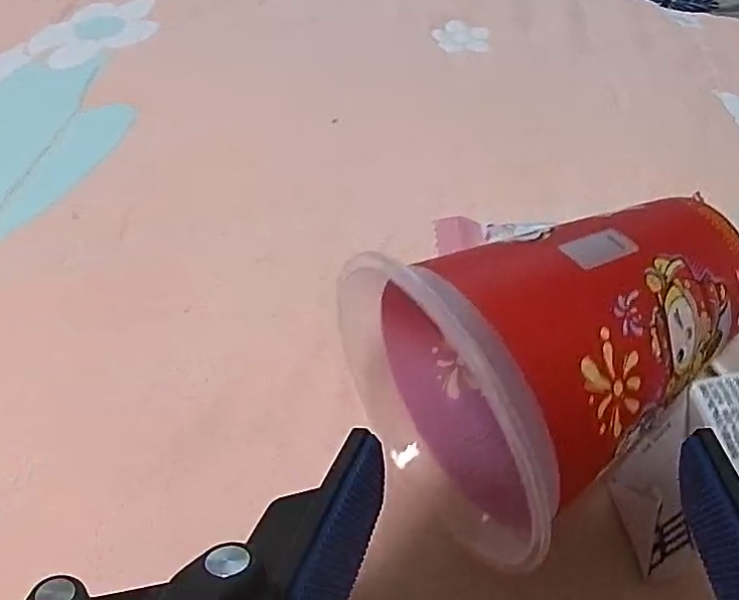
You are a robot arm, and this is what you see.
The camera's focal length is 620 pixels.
[INFO] closest between the red cup at (x=560, y=355) and the surface at (x=408, y=140): The red cup at (x=560, y=355).
[INFO] the bed at (x=175, y=222) observed depth: 26.2 cm.
[INFO] lens-to-surface at (x=46, y=77) distance: 33.8 cm.
[INFO] more distant of the surface at (x=606, y=131) / the surface at (x=568, y=240): The surface at (x=606, y=131).
[INFO] the surface at (x=106, y=498) range from camera: 18.5 cm.
[INFO] camera-to-surface at (x=310, y=301) distance: 23.7 cm.
[INFO] camera-to-surface at (x=134, y=186) distance: 27.6 cm.
[INFO] the red cup at (x=560, y=355) ↔ the bed at (x=175, y=222) distance: 18.9 cm.
